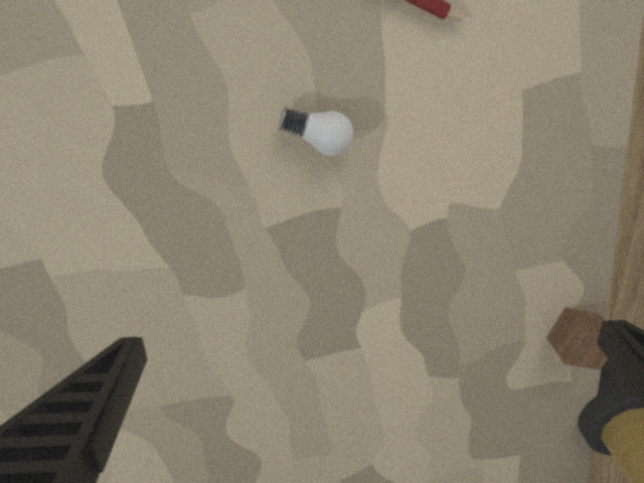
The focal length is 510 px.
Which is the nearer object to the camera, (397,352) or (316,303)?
(316,303)

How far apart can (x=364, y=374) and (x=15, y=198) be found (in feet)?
1.072

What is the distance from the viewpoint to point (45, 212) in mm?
374

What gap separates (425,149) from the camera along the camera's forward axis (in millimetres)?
369

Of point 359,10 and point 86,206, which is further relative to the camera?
point 86,206

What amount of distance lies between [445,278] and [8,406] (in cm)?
41.6

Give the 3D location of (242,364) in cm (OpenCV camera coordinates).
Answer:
(-7.3, 11.3, 46.3)

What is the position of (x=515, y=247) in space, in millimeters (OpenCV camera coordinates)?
(160, 5, 417)

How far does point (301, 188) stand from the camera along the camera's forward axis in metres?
0.378

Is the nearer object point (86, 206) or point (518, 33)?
point (518, 33)

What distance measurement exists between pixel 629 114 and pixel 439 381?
0.282 m

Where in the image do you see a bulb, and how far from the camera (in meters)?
(319, 129), 0.330 meters

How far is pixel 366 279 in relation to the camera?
424 millimetres

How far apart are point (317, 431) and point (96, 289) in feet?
0.849

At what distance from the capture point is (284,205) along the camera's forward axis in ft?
1.260

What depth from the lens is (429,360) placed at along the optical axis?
0.476m

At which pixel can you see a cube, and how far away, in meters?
[578, 338], 0.429 meters

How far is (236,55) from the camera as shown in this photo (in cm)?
32.7

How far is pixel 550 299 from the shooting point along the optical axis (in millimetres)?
448
